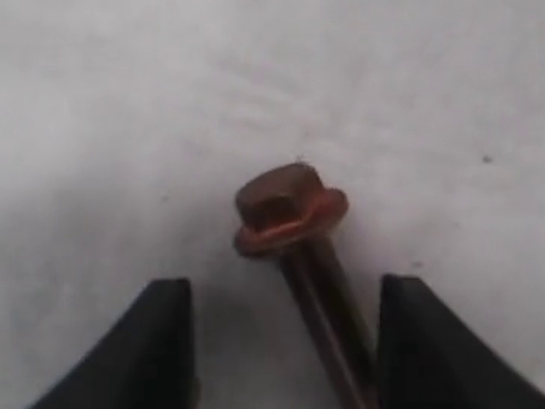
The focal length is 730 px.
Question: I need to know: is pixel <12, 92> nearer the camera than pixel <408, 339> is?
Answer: no

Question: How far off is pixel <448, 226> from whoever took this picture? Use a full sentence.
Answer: Seen from the camera, pixel <448, 226> lies at a depth of 15.3 centimeters.

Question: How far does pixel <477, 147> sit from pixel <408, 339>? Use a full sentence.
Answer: A straight line from pixel <408, 339> to pixel <477, 147> would be 6.5 centimeters long.

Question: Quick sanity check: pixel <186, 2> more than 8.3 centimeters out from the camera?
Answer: yes

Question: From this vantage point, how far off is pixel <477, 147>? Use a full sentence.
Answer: The camera sees pixel <477, 147> at a depth of 15.2 centimeters.

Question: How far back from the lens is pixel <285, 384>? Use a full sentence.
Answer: The distance from the camera to pixel <285, 384> is 15.0 centimeters.

